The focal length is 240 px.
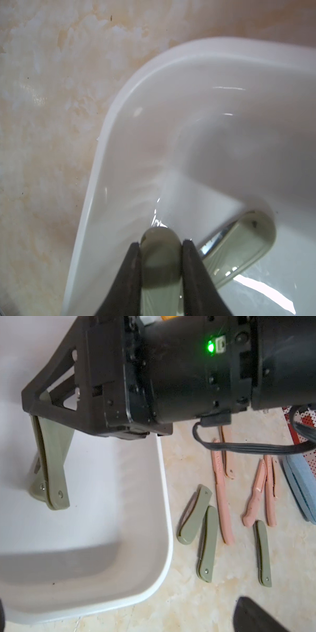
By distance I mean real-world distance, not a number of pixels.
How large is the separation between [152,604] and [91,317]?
0.838ft

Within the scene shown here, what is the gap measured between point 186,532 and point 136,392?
22.8 cm

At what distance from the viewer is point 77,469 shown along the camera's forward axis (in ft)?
0.80

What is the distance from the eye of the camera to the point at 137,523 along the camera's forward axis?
0.25m

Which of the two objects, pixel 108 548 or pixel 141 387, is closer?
pixel 141 387

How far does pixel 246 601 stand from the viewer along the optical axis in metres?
0.10

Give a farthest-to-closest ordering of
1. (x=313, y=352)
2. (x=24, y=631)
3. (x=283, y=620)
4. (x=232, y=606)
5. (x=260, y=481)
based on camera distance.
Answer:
(x=260, y=481)
(x=283, y=620)
(x=232, y=606)
(x=24, y=631)
(x=313, y=352)

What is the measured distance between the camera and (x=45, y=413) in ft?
0.52

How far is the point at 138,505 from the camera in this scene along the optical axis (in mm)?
248

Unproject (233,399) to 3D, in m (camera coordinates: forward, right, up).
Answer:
(0.134, 0.038, 0.037)

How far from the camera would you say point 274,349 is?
0.12 meters

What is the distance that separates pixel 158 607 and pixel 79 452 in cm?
18.2

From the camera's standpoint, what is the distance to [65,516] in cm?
22.1

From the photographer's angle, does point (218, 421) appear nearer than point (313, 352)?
No

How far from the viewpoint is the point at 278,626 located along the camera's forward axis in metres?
0.08

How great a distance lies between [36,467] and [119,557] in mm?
119

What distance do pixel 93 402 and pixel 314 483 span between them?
58.6 cm

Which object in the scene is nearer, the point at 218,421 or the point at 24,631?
the point at 218,421

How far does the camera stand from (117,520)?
259 millimetres

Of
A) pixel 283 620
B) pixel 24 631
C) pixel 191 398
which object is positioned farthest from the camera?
pixel 283 620

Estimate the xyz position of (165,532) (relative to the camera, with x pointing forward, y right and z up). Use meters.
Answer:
(0.220, 0.005, -0.050)

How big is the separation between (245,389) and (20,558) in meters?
0.20

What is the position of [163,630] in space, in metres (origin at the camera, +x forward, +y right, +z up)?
(0.263, 0.004, -0.160)
